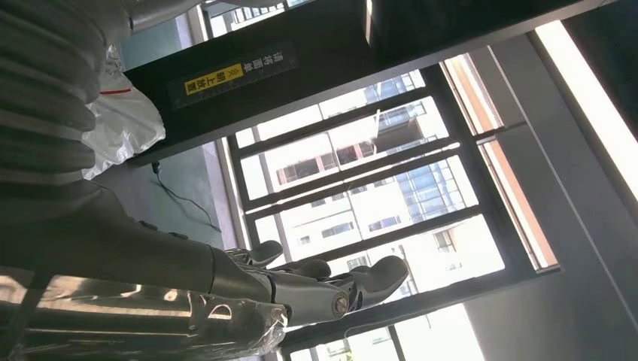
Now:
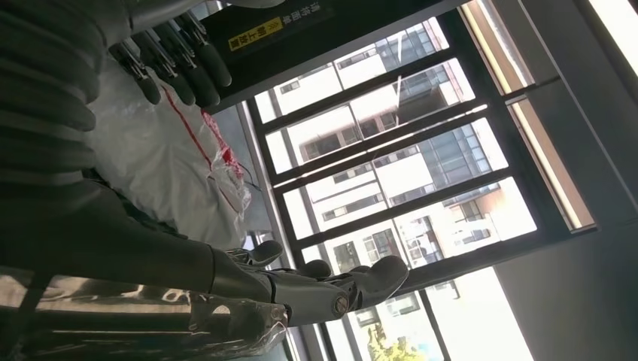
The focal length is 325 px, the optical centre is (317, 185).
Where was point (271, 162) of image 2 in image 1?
[244, 188]
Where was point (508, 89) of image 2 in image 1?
[479, 129]
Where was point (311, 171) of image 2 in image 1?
[286, 198]
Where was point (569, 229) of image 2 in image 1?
[535, 269]
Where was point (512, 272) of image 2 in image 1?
[482, 309]
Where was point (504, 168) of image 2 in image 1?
[475, 206]
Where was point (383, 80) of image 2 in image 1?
[362, 112]
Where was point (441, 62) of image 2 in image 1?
[418, 99]
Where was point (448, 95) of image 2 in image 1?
[424, 128]
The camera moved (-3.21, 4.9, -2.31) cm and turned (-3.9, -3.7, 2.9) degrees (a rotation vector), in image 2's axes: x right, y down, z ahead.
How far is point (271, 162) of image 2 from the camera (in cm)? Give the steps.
In image 1: (244, 188)
Lens distortion: small
Without the rotation = (244, 188) rotated by (3.9, 3.7, -2.9) degrees = (265, 169)
Disparity in y = 169 - 162 = 7 px, too small to triangulate
Estimated depth ≈ 290.9 cm
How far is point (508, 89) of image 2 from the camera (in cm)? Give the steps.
In image 1: (479, 129)
Lens distortion: small
Without the rotation = (479, 129) rotated by (3.9, 3.7, -2.9) degrees = (505, 94)
Disparity in y = 94 - 89 = 5 px, too small to triangulate
Estimated depth ≈ 241.1 cm
